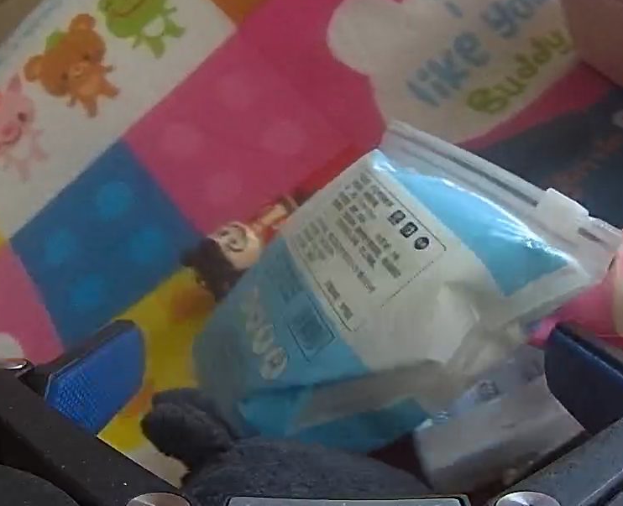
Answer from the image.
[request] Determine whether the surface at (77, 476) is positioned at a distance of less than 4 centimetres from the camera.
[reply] No.
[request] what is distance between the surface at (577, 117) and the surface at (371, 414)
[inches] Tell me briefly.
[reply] The estimated distance from the surface at (371, 414) to the surface at (577, 117) is 7.2 inches.
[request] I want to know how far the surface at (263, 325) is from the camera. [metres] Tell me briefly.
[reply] From where the picture was taken, the surface at (263, 325) is about 0.170 metres away.
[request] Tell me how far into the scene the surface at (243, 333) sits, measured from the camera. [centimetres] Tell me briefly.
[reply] The camera sees the surface at (243, 333) at a depth of 17.6 centimetres.
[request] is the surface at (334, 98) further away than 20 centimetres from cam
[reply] Yes.
